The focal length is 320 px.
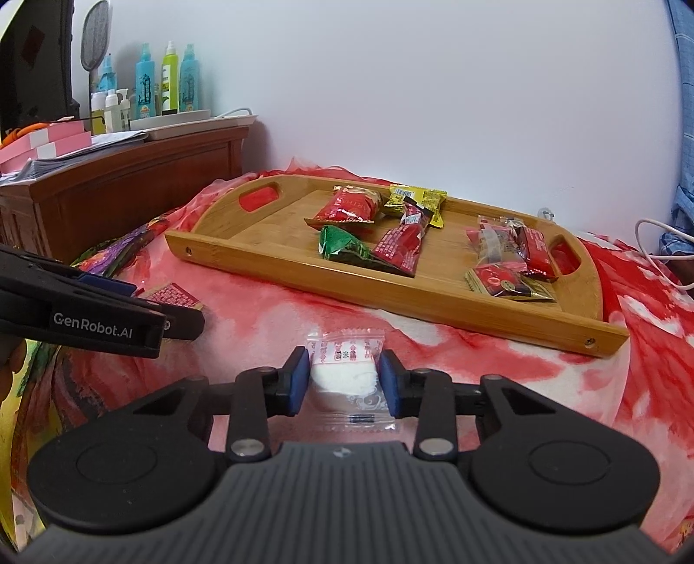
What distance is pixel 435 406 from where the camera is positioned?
0.247 ft

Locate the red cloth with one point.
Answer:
(477, 369)

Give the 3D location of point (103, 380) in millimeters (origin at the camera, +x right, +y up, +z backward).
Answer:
(-146, -63, -149)

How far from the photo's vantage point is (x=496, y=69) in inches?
18.16

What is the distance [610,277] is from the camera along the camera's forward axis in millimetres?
286

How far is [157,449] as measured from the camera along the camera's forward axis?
50 mm

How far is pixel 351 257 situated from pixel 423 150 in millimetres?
452

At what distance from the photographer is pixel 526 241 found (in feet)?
0.90

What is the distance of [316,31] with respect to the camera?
1.760 feet

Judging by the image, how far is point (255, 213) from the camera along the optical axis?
33.7 centimetres

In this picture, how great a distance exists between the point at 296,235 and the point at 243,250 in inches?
3.21

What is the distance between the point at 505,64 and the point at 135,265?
0.66 meters

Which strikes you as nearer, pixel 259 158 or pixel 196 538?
pixel 196 538

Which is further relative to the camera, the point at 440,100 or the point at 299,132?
the point at 299,132

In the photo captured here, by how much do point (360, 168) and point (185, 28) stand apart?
653 millimetres

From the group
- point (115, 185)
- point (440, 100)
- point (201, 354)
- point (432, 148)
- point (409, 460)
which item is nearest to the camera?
point (409, 460)

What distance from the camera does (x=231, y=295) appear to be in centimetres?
22.8

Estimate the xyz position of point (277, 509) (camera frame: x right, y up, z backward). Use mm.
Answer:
(-11, -37, -41)
